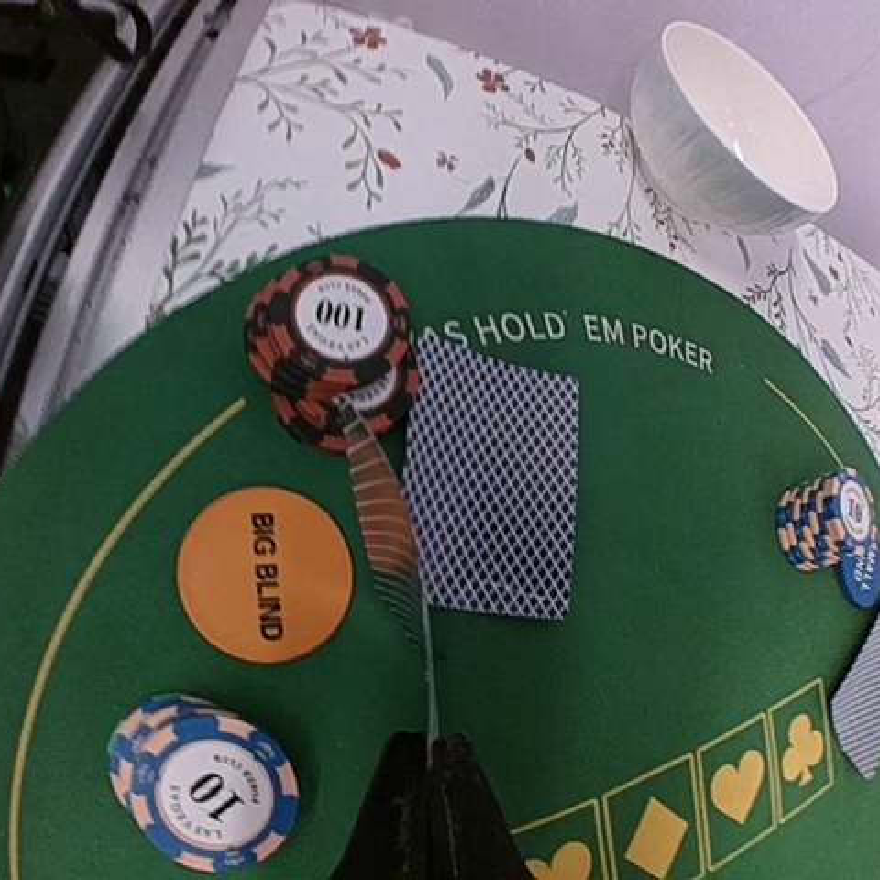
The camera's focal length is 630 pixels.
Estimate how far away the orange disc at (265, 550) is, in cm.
17.4
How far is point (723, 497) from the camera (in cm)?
23.6
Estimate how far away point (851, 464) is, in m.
0.281
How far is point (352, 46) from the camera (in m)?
0.244
